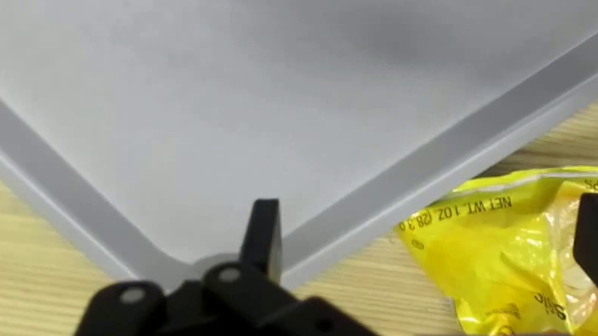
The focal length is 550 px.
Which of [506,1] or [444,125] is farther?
[444,125]

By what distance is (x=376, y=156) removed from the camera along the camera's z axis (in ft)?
0.88

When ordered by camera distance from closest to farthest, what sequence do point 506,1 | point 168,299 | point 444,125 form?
point 168,299 < point 506,1 < point 444,125

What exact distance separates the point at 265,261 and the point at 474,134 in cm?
16.0

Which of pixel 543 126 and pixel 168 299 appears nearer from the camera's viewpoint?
pixel 168 299

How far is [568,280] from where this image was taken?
0.918ft

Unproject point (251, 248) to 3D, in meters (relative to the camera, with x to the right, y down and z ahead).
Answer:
(-0.011, 0.019, 0.131)

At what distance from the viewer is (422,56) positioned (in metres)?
0.24

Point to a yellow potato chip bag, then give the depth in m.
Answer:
(493, 260), 0.277 m

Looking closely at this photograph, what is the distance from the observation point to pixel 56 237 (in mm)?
292

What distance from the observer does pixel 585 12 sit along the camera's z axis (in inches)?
9.20

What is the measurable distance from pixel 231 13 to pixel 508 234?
170mm

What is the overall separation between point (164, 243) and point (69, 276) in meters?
0.06

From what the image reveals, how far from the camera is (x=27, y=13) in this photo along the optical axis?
24.2 centimetres

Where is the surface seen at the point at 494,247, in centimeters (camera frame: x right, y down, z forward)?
(9.9, 4.0, 27.4)

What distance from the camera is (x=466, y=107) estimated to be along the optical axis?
10.07 inches

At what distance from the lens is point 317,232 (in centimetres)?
27.8

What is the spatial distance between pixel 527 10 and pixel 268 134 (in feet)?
0.42
